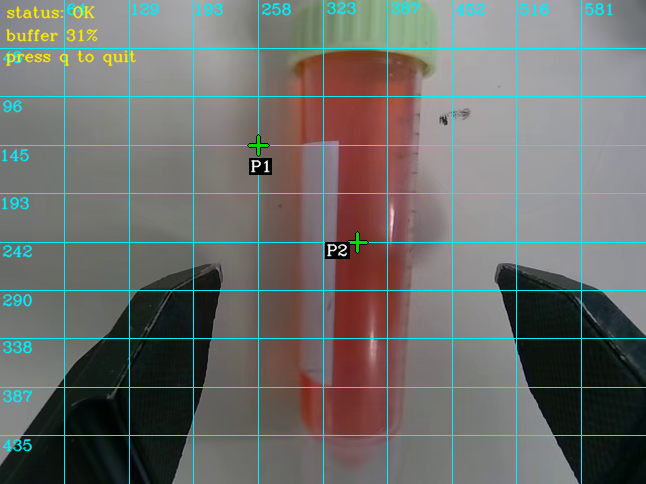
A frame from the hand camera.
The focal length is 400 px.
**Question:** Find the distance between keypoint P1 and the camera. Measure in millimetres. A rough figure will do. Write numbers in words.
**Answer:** one hundred five millimetres

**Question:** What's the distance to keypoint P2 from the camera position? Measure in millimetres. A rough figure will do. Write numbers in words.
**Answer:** ninety-one millimetres

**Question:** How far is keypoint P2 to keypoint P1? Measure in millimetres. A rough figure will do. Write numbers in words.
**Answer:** thirty-nine millimetres

